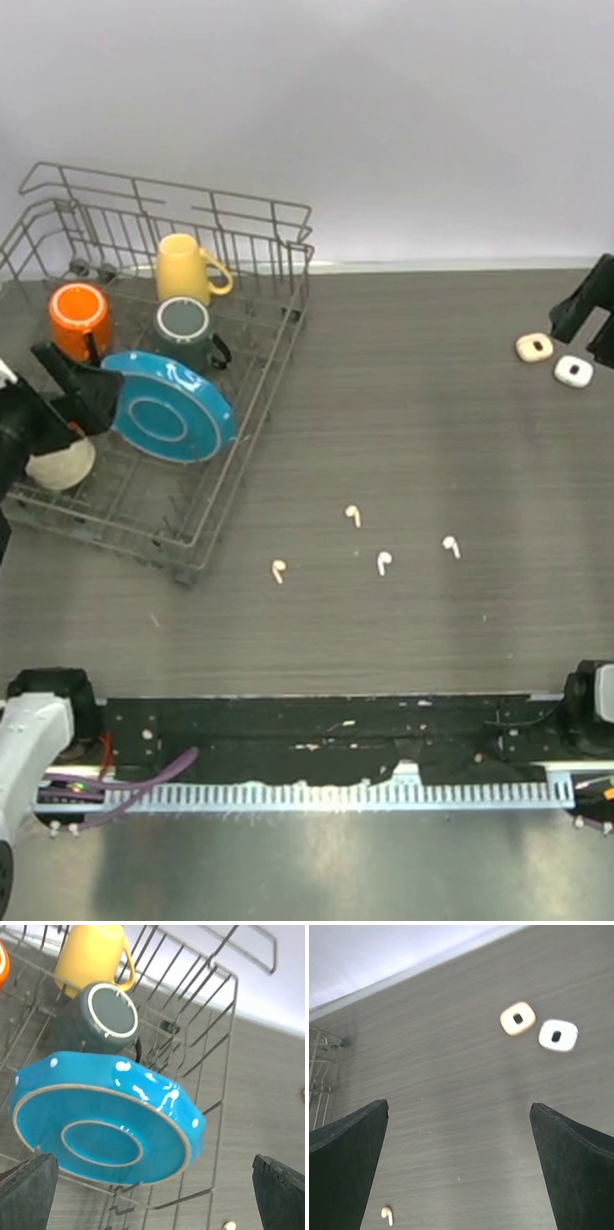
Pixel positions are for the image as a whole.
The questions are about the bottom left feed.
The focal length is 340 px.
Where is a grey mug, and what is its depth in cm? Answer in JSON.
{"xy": [108, 1017], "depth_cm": 39.9}
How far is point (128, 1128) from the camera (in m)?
0.299
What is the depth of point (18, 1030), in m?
0.470
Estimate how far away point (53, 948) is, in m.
0.559
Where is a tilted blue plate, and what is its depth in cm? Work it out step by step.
Position in the image: (105, 1134)
Edges: (8, 1099), (203, 1136)
Size in pixels = √((203 − 8)² + (1136 − 1099)²) = 198 px
Actual size ≈ 18.0 cm
Distance from the camera = focal length × actual size / size in pixels = 340 × 18.0 / 198 = 30.9 cm
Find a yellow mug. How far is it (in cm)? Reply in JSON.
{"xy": [88, 960], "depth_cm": 44.5}
